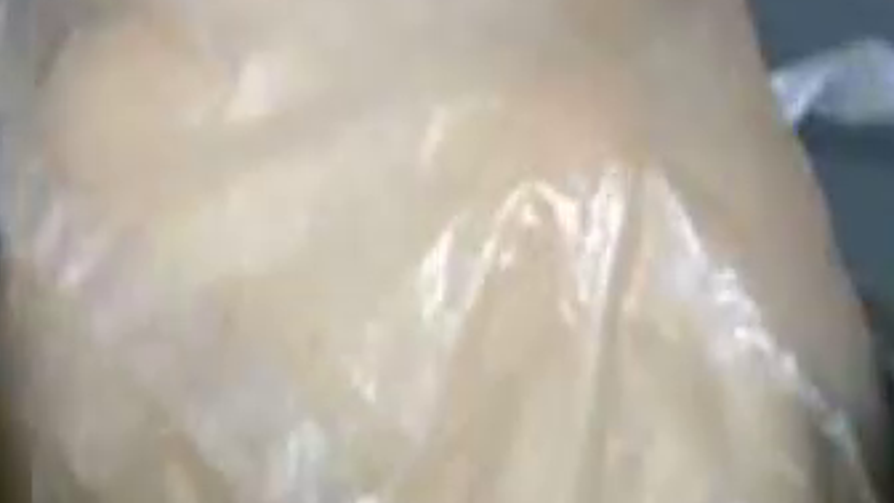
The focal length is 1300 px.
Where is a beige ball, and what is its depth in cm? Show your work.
Location: (435, 357)
Edges: (3, 497), (868, 497)
Apparent size = 868 − 3 = 865 px
True size ≈ 6.4 cm
Depth = focal length × true size ÷ apparent size = 1300 × 6.4 ÷ 865 = 9.6 cm
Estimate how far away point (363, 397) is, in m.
0.088
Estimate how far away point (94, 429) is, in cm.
9.3
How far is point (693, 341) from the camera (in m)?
0.090
